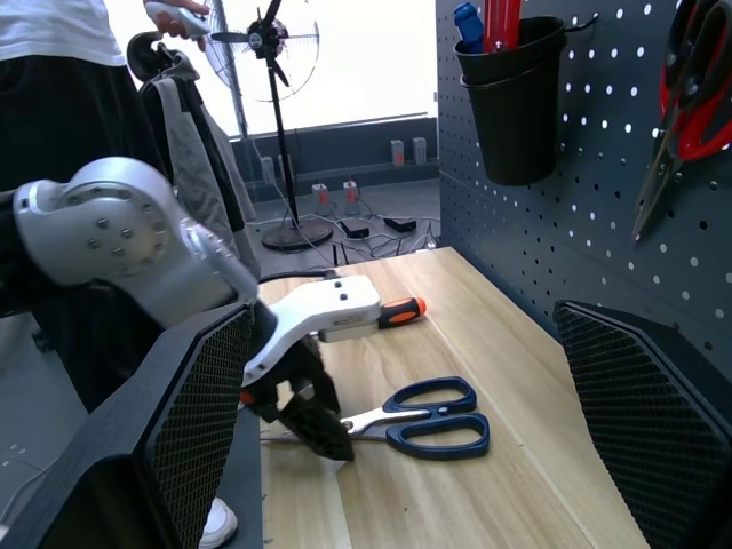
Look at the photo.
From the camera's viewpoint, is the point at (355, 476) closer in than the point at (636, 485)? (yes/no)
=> no
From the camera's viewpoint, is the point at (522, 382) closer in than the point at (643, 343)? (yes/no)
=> no
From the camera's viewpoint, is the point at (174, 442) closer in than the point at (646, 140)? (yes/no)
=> yes
